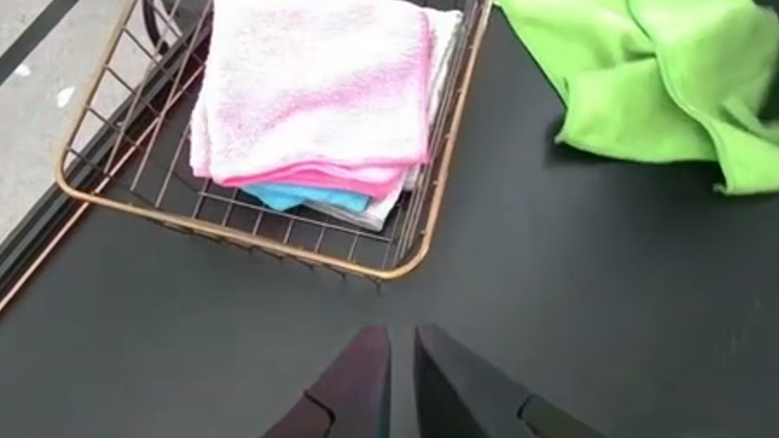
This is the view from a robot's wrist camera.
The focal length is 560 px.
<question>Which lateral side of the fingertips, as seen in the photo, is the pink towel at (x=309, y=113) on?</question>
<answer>Left</answer>
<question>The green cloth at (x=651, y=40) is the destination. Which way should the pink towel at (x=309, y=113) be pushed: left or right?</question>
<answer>Right</answer>
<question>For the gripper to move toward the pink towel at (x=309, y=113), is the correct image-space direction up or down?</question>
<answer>Up</answer>
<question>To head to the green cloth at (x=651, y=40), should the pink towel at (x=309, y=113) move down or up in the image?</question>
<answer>Up</answer>
